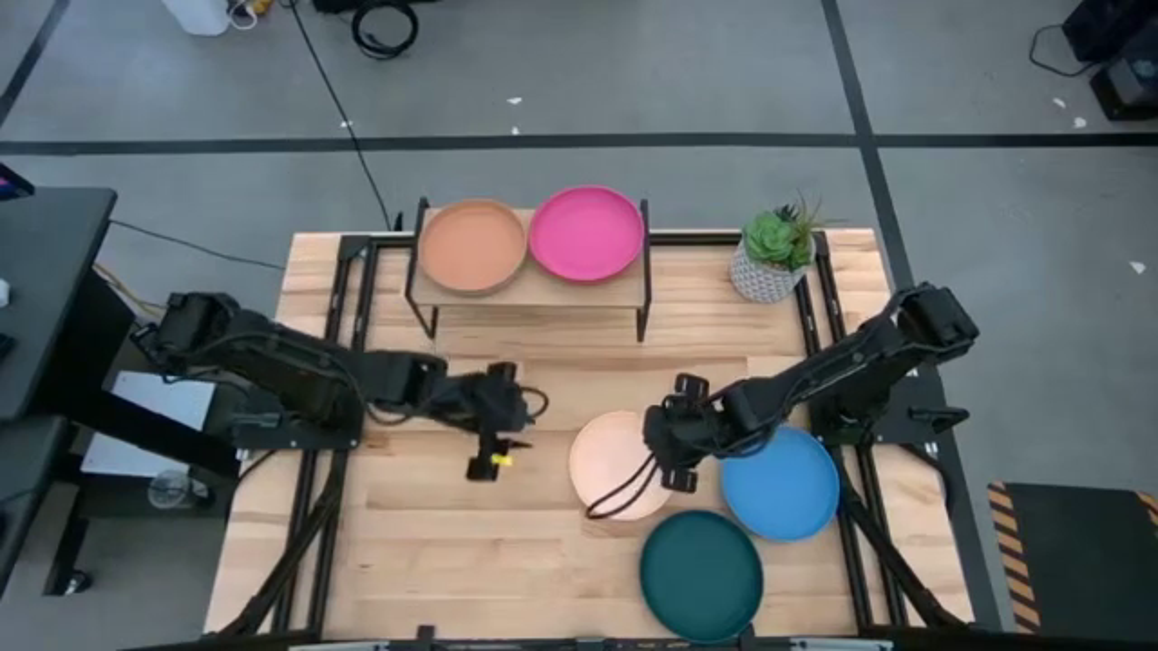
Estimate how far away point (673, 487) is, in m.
0.86
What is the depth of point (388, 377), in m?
0.73
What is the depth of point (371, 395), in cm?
72.2
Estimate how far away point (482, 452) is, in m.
0.82
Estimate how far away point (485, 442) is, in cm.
84.1
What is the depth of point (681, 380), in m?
0.91
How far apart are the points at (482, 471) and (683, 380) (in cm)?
33.7
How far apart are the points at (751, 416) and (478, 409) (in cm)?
34.5
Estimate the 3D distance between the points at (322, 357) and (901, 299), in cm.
69.9
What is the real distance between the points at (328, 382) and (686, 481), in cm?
58.1
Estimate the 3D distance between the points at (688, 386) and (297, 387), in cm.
59.8
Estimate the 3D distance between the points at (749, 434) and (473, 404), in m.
0.35
